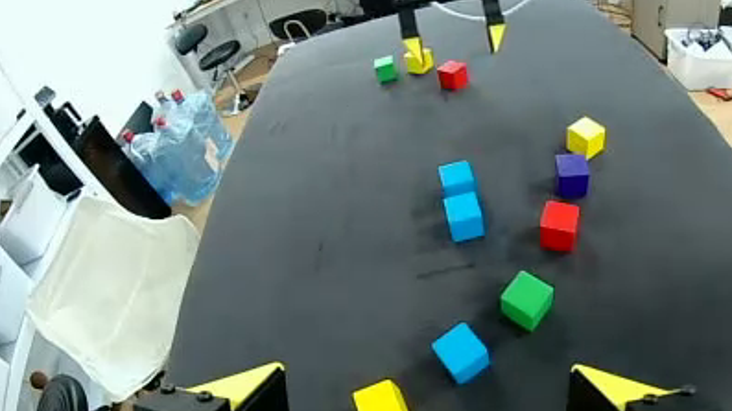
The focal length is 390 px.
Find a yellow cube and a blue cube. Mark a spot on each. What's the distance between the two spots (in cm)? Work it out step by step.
Yellow cube: pixel (384, 408), depth ~ 25.1 cm
Blue cube: pixel (461, 352), depth ~ 26.6 cm
Offset across the image ~ 6.6 cm
Depth offset = 26.6 - 25.1 = 1.5 cm
Straight-line distance = sqrt(offset across the image**2 + depth offset**2) = sqrt(6.6**2 + 1.5**2) = 6.8 cm
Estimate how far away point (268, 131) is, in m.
0.57
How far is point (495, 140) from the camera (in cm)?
44.1
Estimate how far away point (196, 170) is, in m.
1.72
